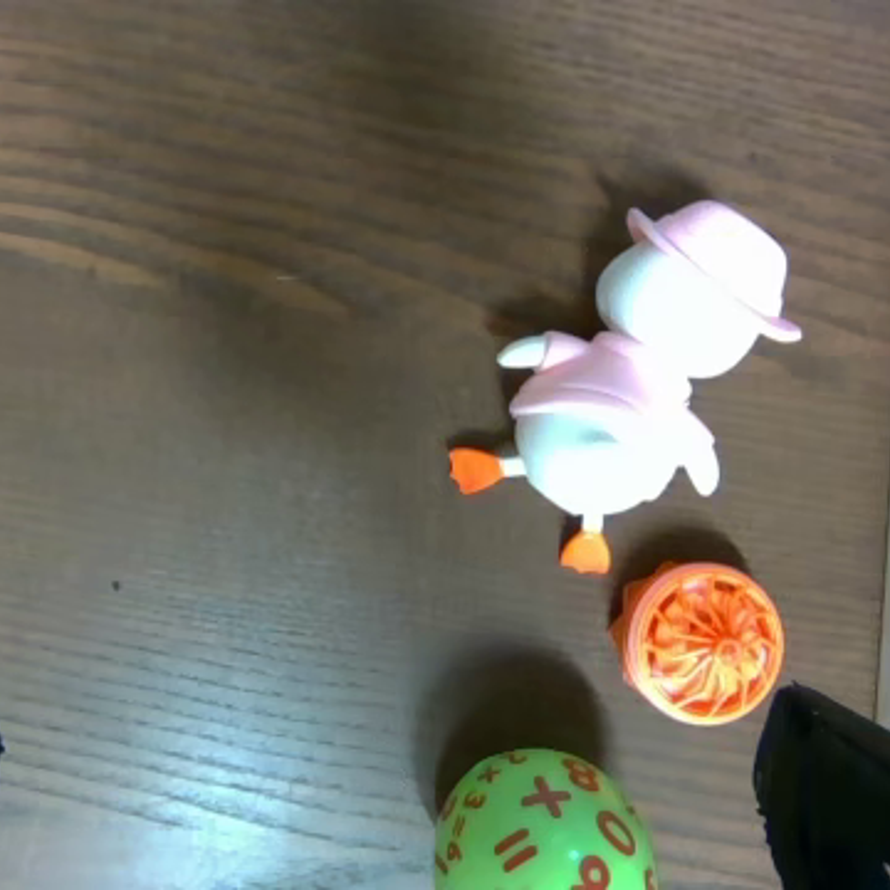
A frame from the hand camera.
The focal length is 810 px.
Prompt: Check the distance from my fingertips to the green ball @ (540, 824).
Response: 0.152 meters

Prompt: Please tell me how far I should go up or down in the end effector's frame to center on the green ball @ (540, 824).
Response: down by 0.118 meters

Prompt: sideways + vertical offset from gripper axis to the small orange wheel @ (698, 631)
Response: right by 0.109 meters, then down by 0.095 meters

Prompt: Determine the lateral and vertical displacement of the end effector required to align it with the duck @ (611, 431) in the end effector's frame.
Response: right by 0.073 meters, then down by 0.027 meters

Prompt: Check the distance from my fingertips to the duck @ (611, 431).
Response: 0.161 meters

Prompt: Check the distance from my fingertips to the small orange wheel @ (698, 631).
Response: 0.197 meters

